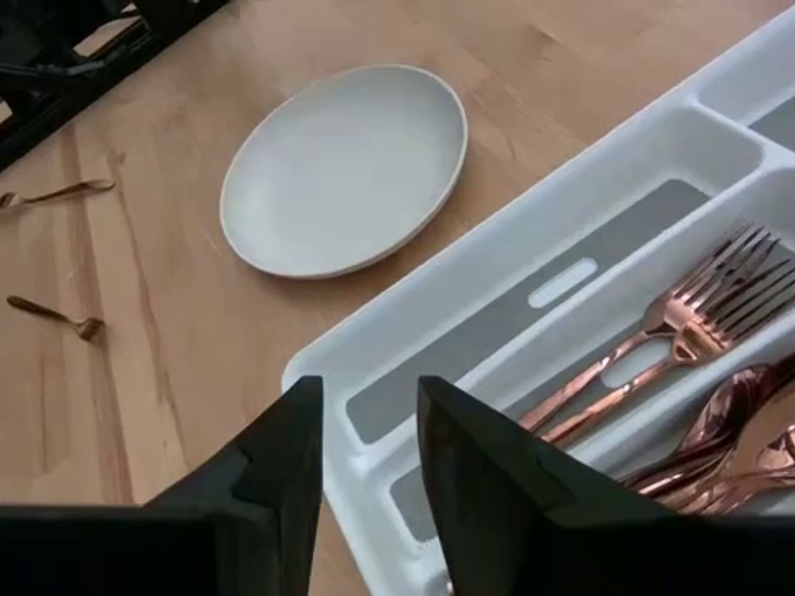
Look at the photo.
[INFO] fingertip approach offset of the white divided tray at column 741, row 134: 7 inches
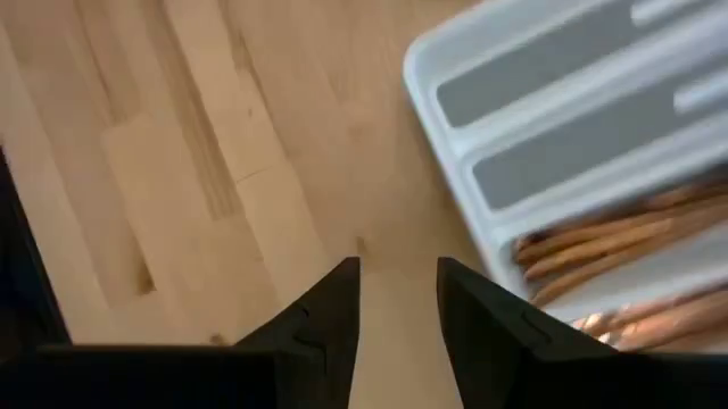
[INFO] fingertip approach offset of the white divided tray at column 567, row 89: 5 inches
